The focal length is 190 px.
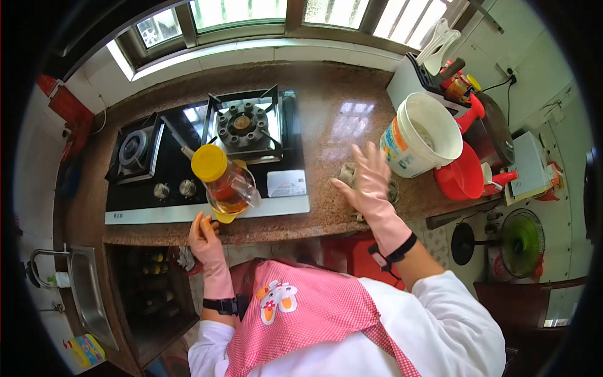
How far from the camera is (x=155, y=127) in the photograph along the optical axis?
1.431 feet

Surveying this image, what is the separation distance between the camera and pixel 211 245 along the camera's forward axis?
36.2 cm

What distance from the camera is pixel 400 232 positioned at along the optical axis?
0.34 metres

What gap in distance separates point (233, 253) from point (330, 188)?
94.0 centimetres

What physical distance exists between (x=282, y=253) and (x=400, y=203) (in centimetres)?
87.3

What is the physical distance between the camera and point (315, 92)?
0.59 m

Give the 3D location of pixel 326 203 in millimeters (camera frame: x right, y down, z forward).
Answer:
(54, 17, 505)

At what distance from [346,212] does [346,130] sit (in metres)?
0.26

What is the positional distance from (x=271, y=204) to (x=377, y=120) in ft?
1.49

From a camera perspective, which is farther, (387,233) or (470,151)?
(470,151)

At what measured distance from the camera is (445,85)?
0.43 meters

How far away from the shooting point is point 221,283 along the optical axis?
1.131 feet

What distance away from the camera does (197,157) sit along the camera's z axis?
0.26 m

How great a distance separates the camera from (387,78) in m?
0.59

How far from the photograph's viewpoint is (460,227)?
4.293ft

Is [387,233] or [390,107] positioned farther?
[390,107]

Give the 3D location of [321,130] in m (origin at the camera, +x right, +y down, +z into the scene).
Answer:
(0.045, -0.199, 0.555)

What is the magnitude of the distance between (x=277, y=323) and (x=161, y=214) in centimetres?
44.8

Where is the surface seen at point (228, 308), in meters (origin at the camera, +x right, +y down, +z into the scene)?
(-0.169, 0.243, 0.342)

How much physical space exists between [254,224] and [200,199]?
0.18m
